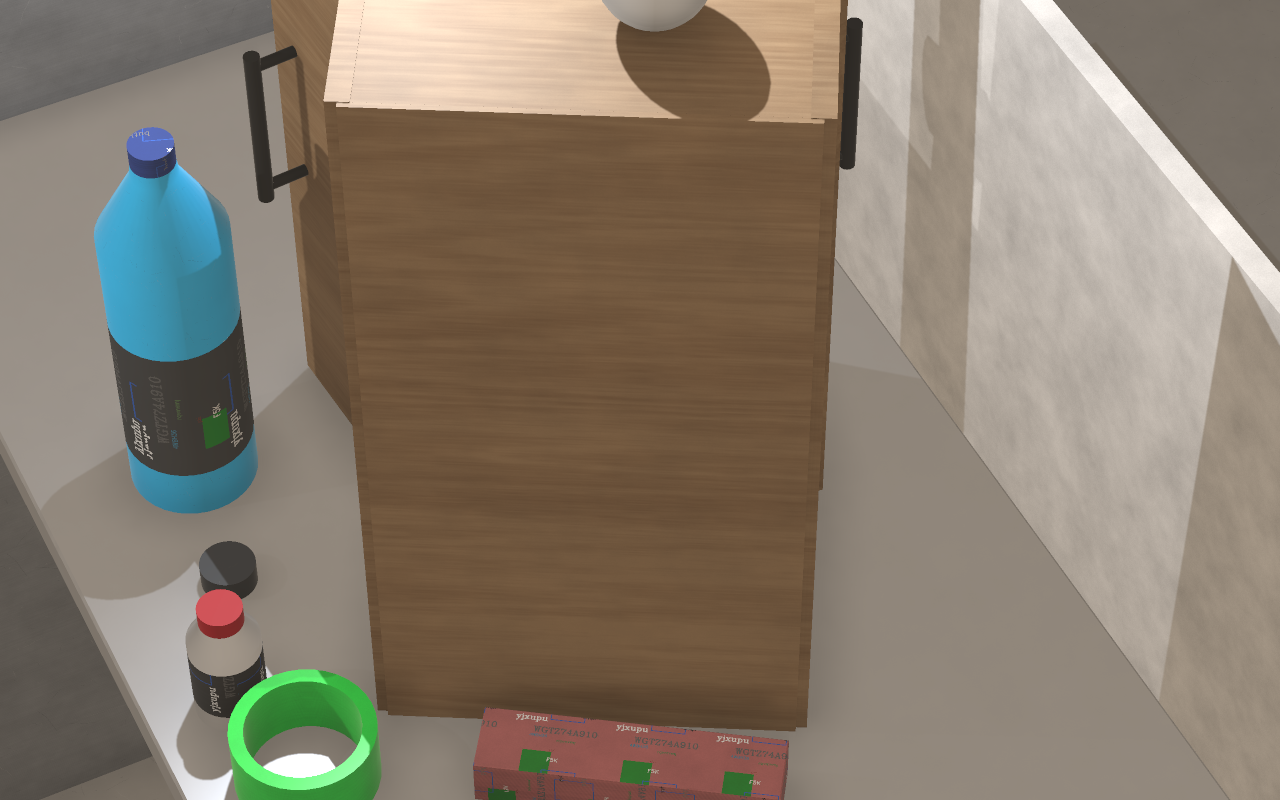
[INFO] the bottle at x=176, y=333 depth (from camera): 2.47m
[INFO] camera-to-box at x=620, y=761 distance: 2.42m
[INFO] pixel x=1158, y=89 z distance from camera: 4.07m
[INFO] closer one (pixel x=243, y=456, pixel x=538, y=379): pixel x=538, y=379
